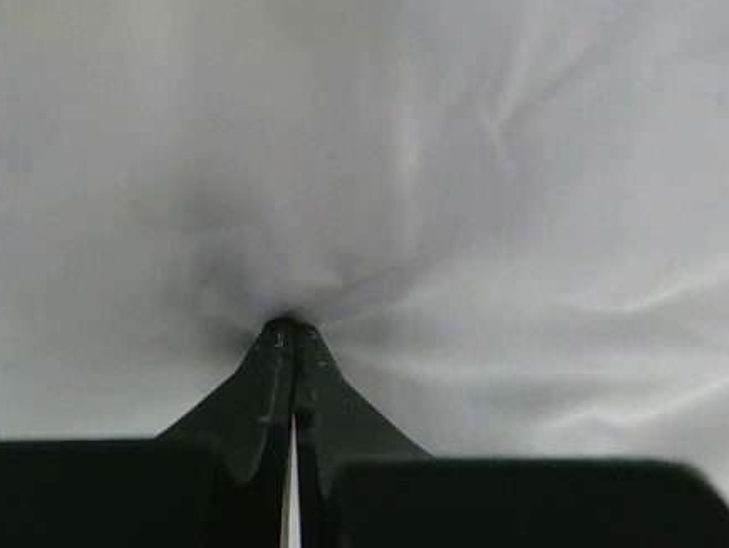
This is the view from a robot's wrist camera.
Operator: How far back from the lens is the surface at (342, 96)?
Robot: 13.3 cm
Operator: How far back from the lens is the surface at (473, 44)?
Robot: 13.3 cm
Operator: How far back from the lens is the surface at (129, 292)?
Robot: 14.3 cm
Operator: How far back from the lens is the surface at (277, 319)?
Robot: 15.0 cm
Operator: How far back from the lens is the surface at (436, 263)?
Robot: 14.9 cm
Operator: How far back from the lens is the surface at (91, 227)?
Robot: 13.6 cm
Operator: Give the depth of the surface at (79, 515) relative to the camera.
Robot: 3.1 cm
